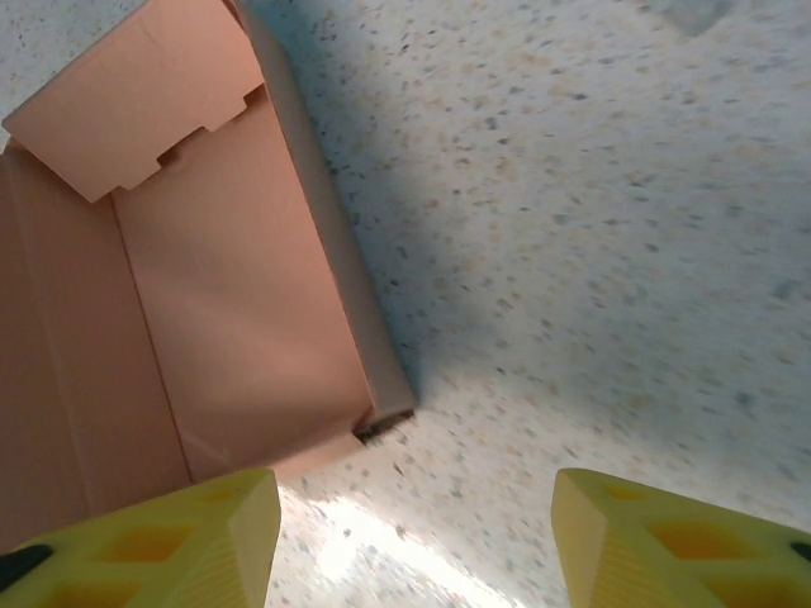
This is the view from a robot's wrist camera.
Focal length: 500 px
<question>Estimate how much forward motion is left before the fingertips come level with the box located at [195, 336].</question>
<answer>10.4 cm</answer>
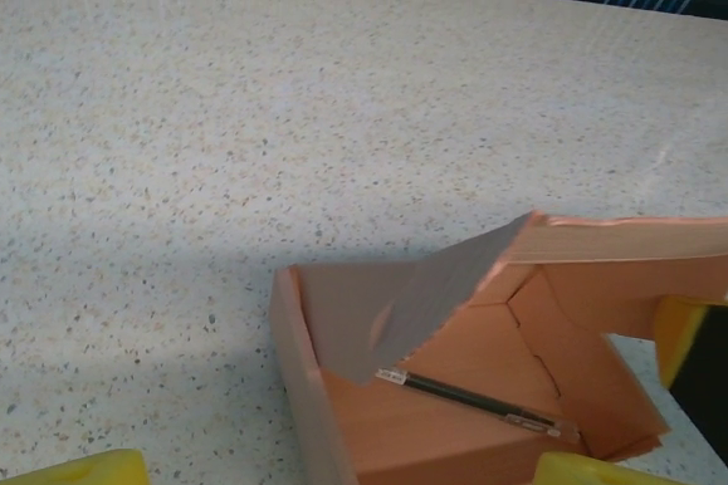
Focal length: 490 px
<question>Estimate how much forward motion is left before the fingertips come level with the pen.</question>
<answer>12.6 cm</answer>
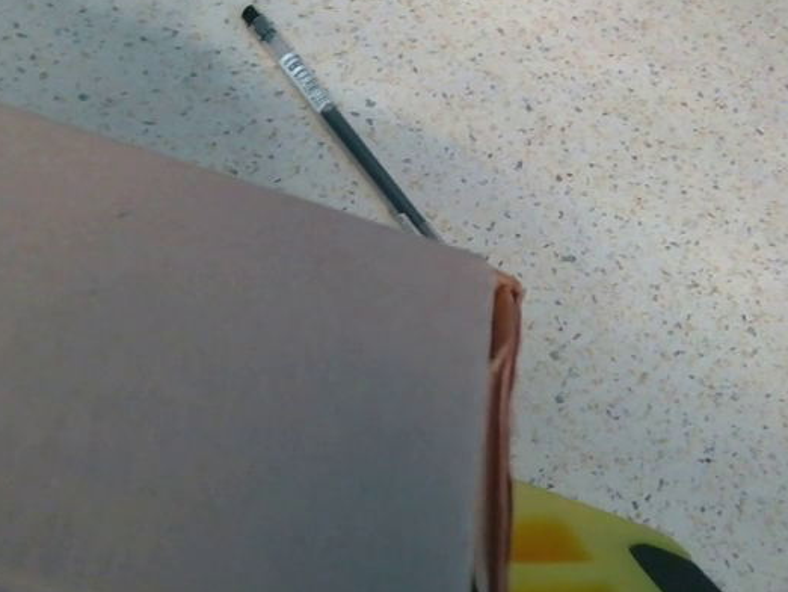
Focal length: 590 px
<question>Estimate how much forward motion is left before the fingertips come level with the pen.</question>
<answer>14.9 cm</answer>
